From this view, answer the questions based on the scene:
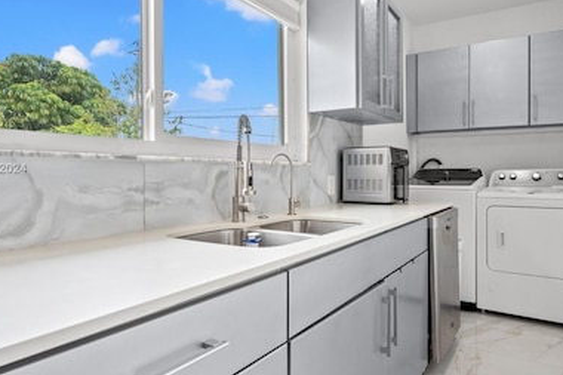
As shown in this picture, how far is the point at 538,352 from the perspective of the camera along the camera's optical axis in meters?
2.43

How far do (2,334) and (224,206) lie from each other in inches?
48.7

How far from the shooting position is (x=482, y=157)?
3.78 metres

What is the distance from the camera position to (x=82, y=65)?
141cm

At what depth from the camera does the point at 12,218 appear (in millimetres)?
1127

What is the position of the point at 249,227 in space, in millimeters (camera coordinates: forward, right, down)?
(1645, -116, 150)

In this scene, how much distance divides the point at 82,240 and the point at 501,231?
2.77 m

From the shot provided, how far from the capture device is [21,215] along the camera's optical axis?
1.14 metres

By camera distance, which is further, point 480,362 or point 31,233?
point 480,362

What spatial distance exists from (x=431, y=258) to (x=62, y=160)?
1.65 meters

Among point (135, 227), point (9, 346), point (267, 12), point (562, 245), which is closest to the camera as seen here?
point (9, 346)

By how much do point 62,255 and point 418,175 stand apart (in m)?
3.13

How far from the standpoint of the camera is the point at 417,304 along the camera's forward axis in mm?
1919

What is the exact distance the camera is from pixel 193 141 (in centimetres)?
172

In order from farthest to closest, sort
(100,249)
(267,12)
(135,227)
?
(267,12) → (135,227) → (100,249)

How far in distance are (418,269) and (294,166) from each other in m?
0.81

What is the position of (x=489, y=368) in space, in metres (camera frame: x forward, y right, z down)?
(2.25, 1.12, 0.97)

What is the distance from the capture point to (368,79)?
7.74 feet

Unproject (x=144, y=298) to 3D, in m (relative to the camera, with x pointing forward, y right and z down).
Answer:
(0.70, -0.22, 0.18)

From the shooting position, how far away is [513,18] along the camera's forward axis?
3.63 m

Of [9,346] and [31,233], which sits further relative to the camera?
[31,233]

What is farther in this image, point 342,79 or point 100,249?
point 342,79

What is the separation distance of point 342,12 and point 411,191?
1749 millimetres
